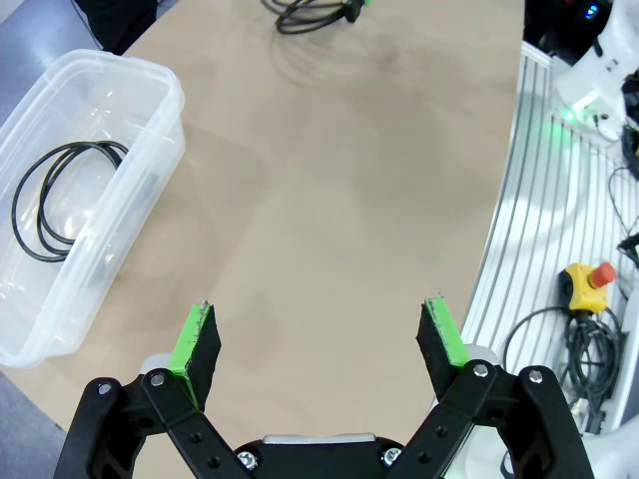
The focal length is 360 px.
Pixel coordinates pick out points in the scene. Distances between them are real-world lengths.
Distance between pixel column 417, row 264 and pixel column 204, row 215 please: 24.7 cm.
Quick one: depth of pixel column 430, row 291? 38.9 cm.
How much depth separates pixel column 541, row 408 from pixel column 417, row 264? 31.9 cm.
